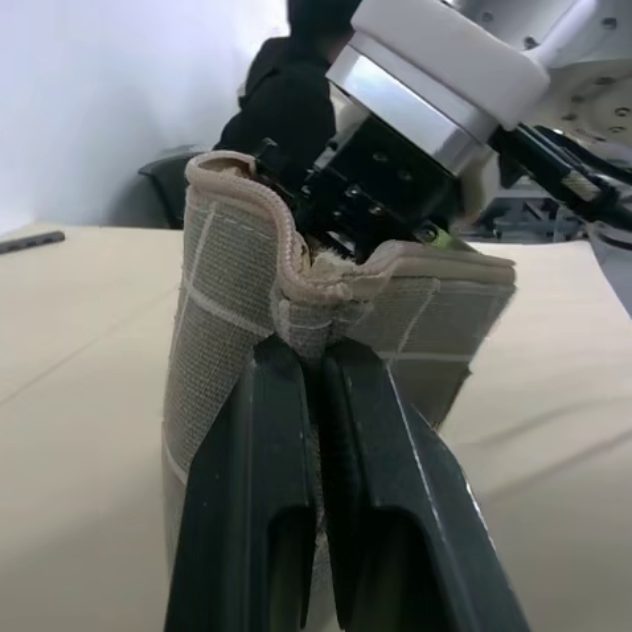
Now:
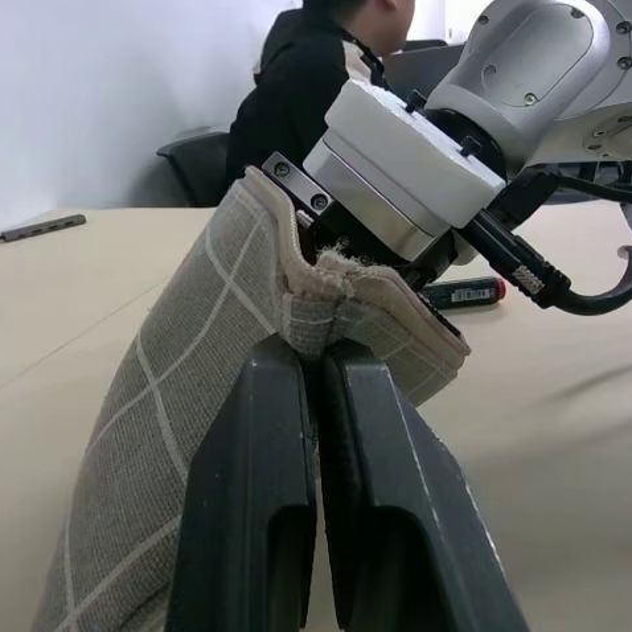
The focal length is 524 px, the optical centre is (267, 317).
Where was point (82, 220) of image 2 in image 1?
[61, 236]
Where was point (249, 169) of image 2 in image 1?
moved
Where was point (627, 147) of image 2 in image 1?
moved
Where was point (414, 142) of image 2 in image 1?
moved
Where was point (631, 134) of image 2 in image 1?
moved
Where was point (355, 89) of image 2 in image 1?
moved
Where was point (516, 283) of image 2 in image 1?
moved
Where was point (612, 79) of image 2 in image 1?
moved
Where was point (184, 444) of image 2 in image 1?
hidden
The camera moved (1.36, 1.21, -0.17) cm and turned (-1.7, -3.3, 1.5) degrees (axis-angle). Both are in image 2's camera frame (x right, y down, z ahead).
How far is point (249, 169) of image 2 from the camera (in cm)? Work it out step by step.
In image 1: it moved, so can't triangulate
Depth ≈ 13.3 cm
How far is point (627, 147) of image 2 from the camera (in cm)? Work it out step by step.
In image 1: it moved, so can't triangulate
Depth ≈ 20.0 cm
